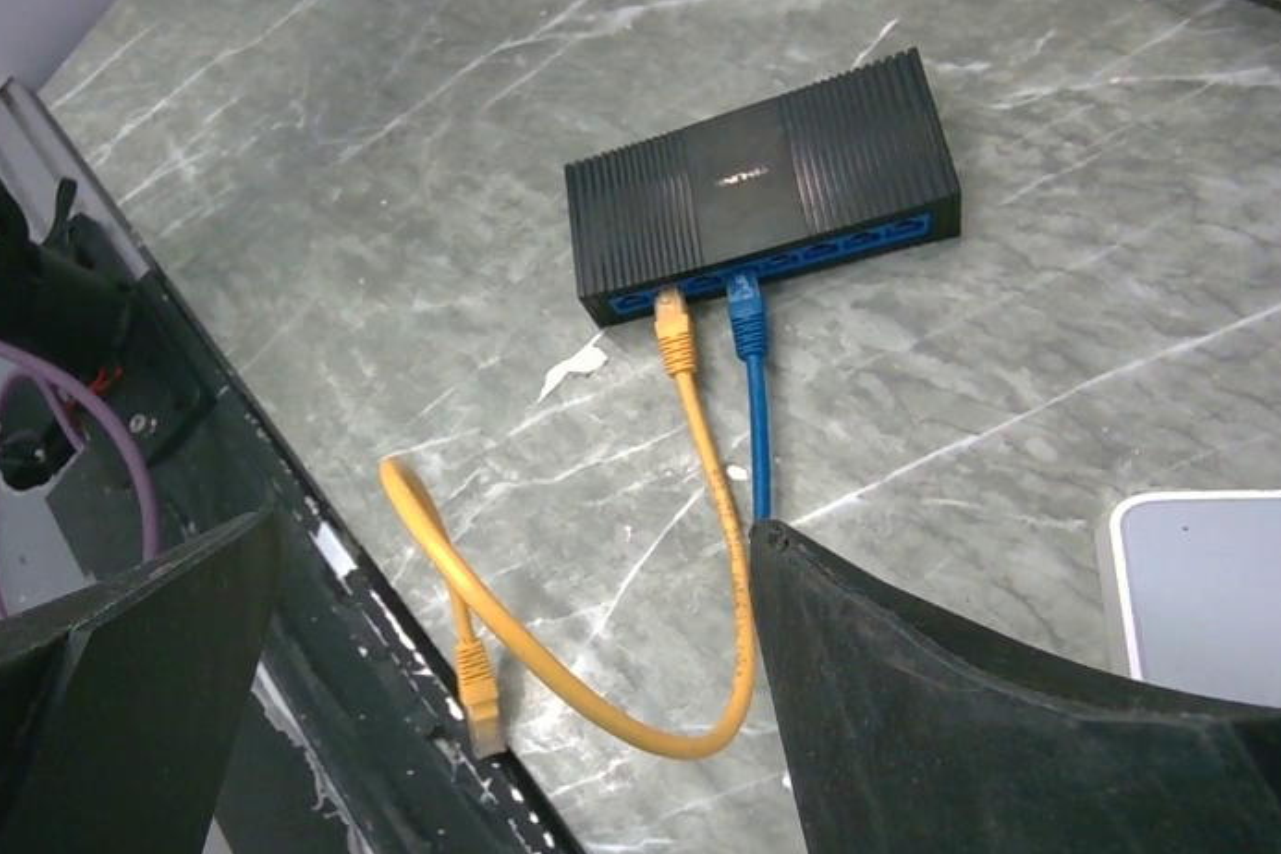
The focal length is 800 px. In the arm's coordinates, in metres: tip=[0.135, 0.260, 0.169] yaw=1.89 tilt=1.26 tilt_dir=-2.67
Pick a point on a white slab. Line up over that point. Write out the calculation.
White slab: at (1213, 590)
Going straight down, the gripper lands at: (712, 630)
Gap right in the image ≈ 0.140 m
Gap up in the image ≈ 0.001 m
Image right, in the arm's axes = (cos(yaw), sin(yaw)) = (cos(1.89), sin(1.89)) = (-0.314, 0.949)
Image up, in the arm's axes = (-sin(yaw), cos(yaw)) = (-0.949, -0.314)
Move = gap right × image right + gap up × image up = 0.140 × (-0.314, 0.949) + 0.001 × (-0.949, -0.314) = (-0.045, 0.133) m
Goal = tip + move = (0.135, 0.260) + (-0.045, 0.133) = (0.090, 0.393) m
Distance to move = √((-0.045)² + 0.133²) = 0.140 m
Lined up already (within 0.02 m)? 0.140 ≥ 0.02, so no
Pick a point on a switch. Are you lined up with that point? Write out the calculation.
Switch: at (766, 180)
Going straight down, the gripper lands at: (712, 630)
Gap right in the image ≈ 0.040 m
Gap up in the image ≈ 0.159 m
Image right, in the arm's axes = (cos(yaw), sin(yaw)) = (cos(1.89), sin(1.89)) = (-0.314, 0.949)
Image up, in the arm's axes = (-sin(yaw), cos(yaw)) = (-0.949, -0.314)
Move = gap right × image right + gap up × image up = 0.040 × (-0.314, 0.949) + 0.159 × (-0.949, -0.314) = (-0.163, -0.012) m
Goal = tip + move = (0.135, 0.260) + (-0.163, -0.012) = (-0.028, 0.248) m
Distance to move = √((-0.163)² + (-0.012)²) = 0.163 m
Lined up (within 0.02 m)? 0.163 ≥ 0.02, so no
